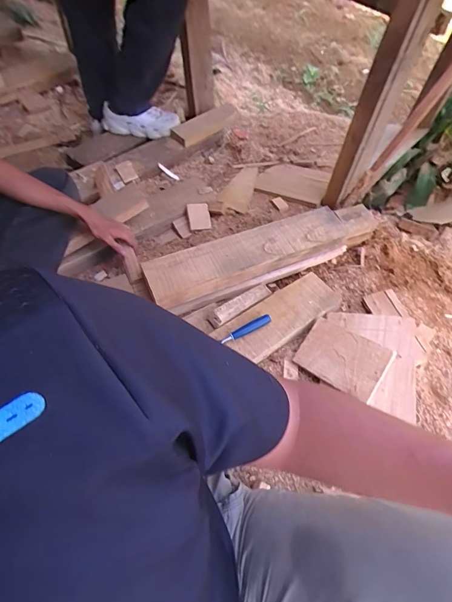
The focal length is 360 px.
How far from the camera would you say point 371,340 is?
34.20 inches

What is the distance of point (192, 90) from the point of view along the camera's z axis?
134.2cm

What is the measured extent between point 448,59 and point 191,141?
874 mm

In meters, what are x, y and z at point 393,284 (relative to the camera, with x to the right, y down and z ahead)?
(0.483, -0.046, 1.041)

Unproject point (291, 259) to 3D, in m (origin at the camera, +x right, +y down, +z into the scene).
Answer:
(0.180, -0.114, 0.990)

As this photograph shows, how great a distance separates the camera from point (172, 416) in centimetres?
18.2

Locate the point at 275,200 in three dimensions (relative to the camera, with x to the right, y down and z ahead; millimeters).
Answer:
(171, -342, 1234)

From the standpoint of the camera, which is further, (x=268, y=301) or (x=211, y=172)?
(x=211, y=172)

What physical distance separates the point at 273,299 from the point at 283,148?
79.4 centimetres

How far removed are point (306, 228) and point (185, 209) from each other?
397 mm

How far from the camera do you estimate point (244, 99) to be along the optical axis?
97.30 inches

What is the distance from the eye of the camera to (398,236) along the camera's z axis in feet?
3.811

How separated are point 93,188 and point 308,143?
2.779 ft

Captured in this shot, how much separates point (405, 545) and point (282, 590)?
0.141 m

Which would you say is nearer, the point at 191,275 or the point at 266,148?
the point at 191,275

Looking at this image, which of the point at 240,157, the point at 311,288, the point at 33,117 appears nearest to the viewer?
the point at 311,288

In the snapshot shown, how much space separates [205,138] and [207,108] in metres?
0.160

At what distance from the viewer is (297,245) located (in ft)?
3.224

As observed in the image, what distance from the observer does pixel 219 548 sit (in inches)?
14.26

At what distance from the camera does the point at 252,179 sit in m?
1.335

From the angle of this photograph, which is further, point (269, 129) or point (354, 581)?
point (269, 129)

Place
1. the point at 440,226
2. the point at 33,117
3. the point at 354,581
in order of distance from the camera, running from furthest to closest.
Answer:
1. the point at 33,117
2. the point at 440,226
3. the point at 354,581

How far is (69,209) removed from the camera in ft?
2.979
